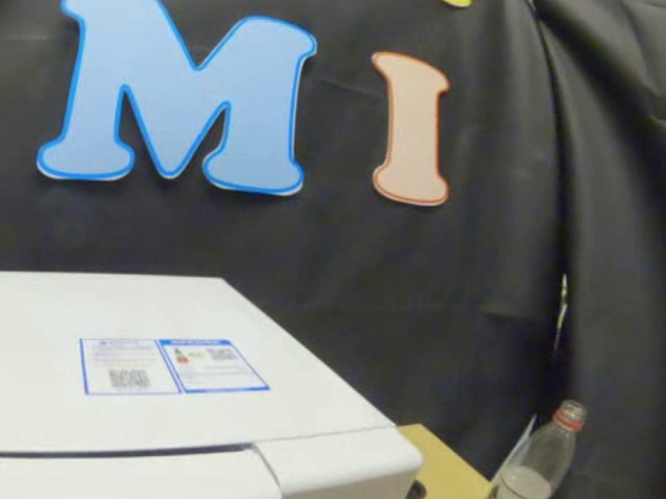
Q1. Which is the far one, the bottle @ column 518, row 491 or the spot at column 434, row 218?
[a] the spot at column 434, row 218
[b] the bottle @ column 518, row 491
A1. a

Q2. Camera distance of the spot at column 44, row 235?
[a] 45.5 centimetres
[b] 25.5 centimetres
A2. a

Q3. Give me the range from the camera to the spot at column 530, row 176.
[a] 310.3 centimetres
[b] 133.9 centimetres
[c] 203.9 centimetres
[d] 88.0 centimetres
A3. d

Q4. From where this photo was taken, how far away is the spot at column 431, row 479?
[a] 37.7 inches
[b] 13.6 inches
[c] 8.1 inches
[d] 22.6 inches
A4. d

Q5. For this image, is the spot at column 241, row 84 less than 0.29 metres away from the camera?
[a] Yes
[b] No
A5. b

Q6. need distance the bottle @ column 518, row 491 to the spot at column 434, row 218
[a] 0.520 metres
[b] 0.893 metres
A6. a

